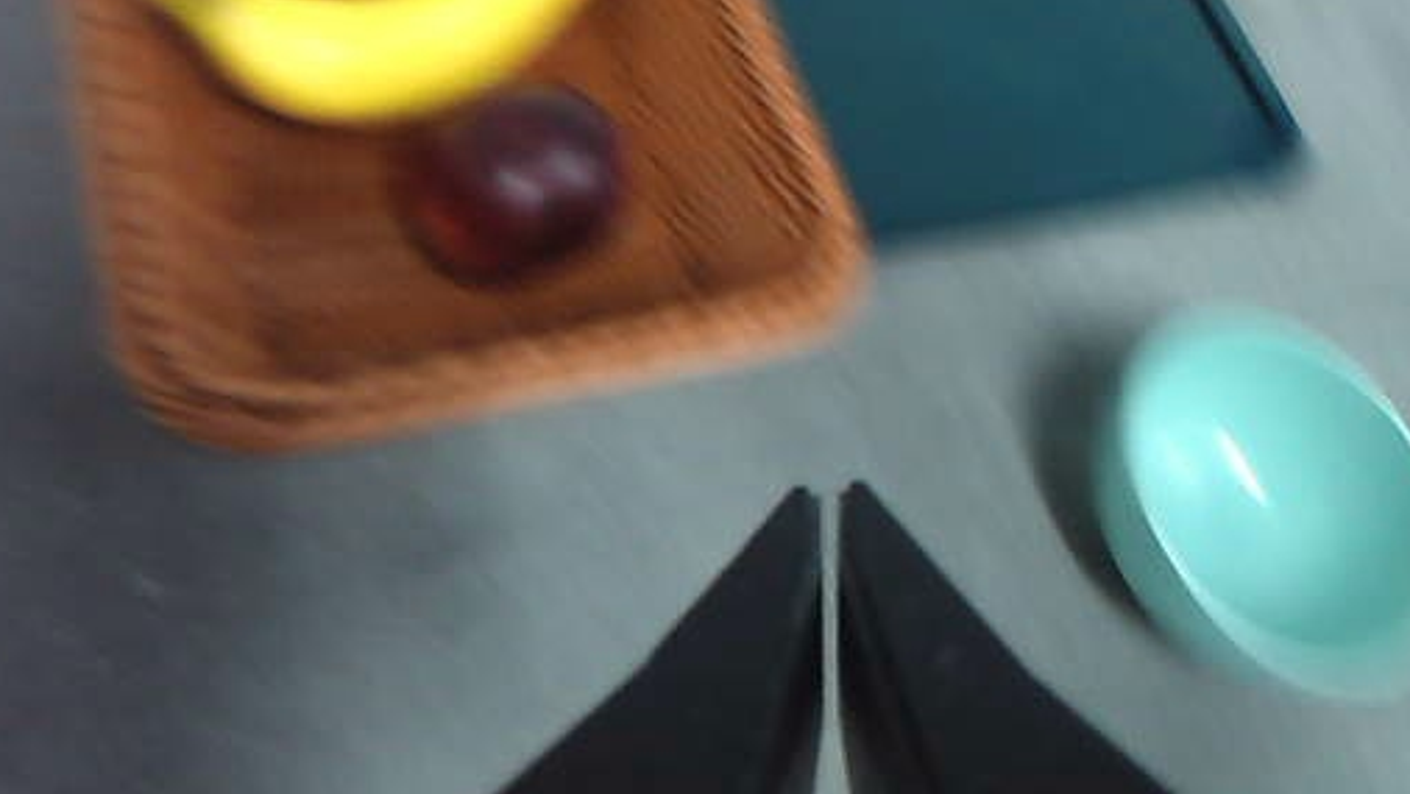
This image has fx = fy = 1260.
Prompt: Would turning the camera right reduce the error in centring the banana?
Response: No

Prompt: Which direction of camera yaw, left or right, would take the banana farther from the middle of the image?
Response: Right

